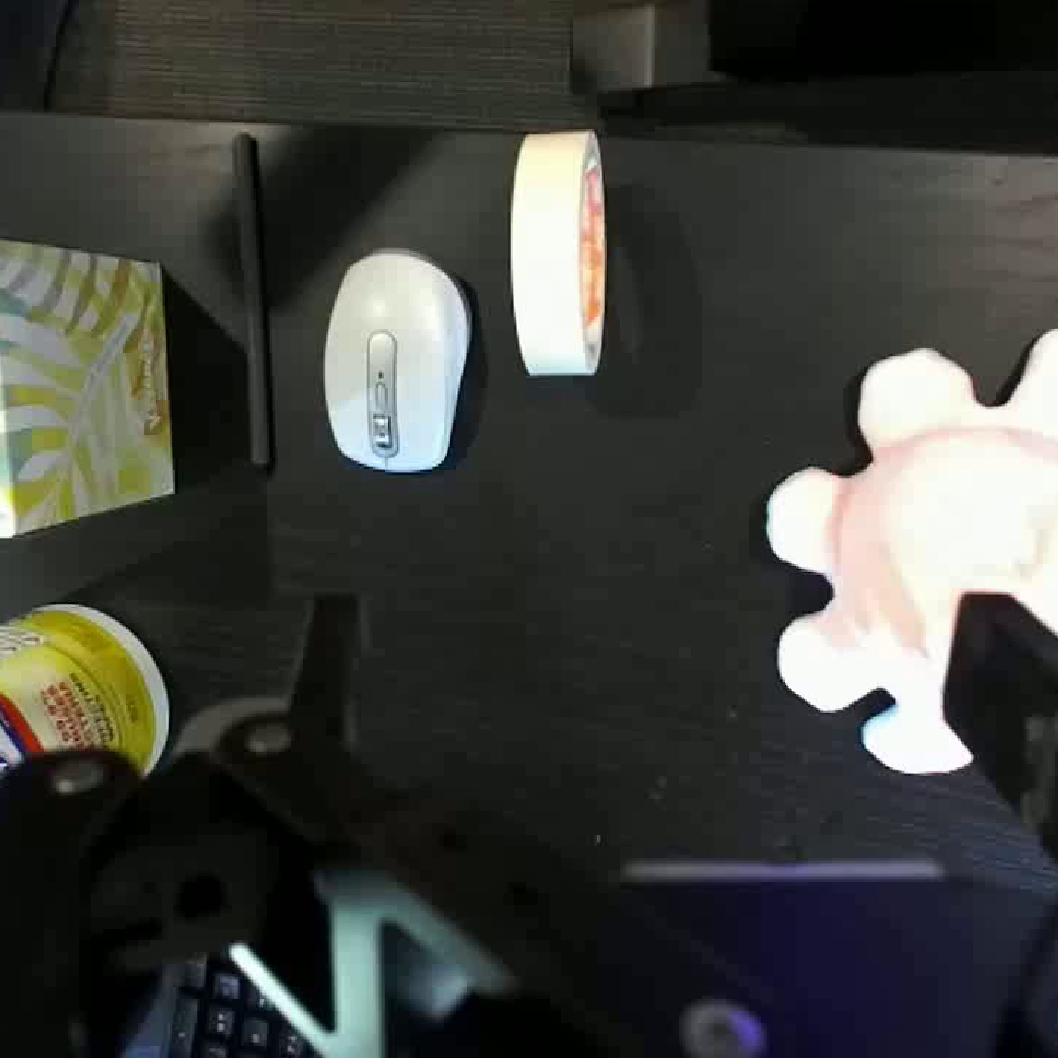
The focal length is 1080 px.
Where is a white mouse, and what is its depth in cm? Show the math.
Location: (400, 310)
Opposite edges: (376, 467), (412, 253)
Span in pixels = √((412 − 376)² + (467 − 253)²) = 217 px
Real span ≈ 9.7 cm
Depth = focal length × real span ÷ span in pixels = 1080 × 9.7 ÷ 217 = 48.3 cm
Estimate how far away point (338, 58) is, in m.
1.193
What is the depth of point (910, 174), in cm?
43.8
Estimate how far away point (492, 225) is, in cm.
48.1
